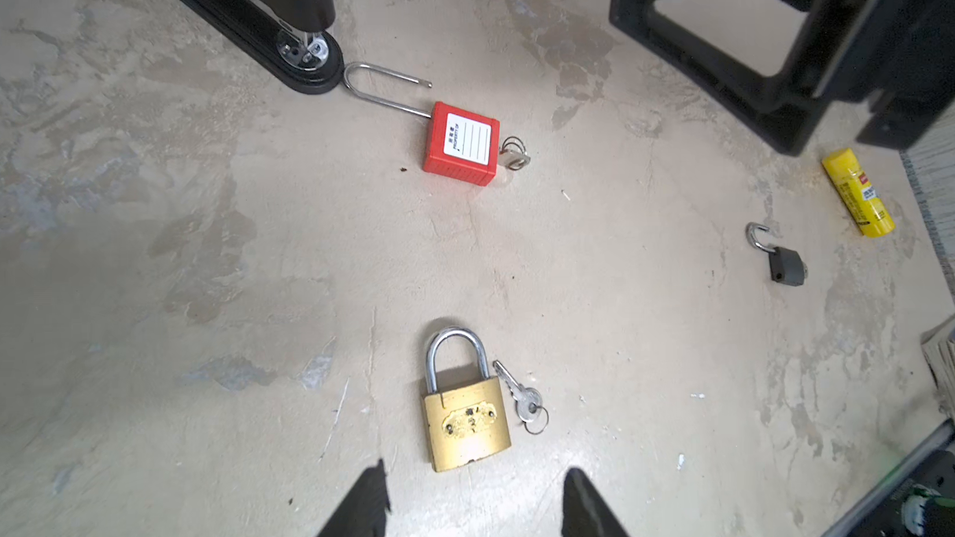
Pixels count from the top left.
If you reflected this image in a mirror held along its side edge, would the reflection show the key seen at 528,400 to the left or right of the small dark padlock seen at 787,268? right
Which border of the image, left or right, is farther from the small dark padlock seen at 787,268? left
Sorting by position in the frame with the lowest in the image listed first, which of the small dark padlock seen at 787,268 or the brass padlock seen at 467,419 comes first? the brass padlock
